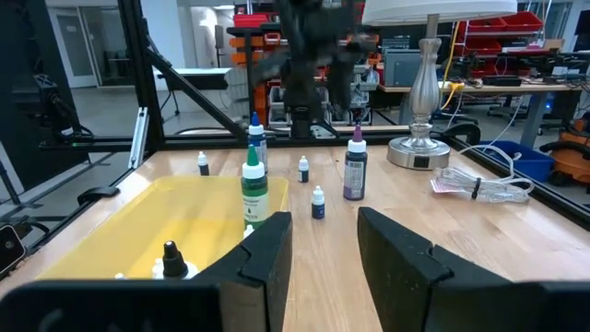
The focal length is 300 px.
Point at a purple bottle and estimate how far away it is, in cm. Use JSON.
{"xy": [355, 161], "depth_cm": 45.9}
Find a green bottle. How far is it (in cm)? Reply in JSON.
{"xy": [254, 183], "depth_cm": 36.5}
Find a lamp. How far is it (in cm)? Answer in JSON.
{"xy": [417, 152], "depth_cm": 59.2}
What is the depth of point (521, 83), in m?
2.301
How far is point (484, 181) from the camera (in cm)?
47.7
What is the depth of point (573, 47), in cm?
358.3
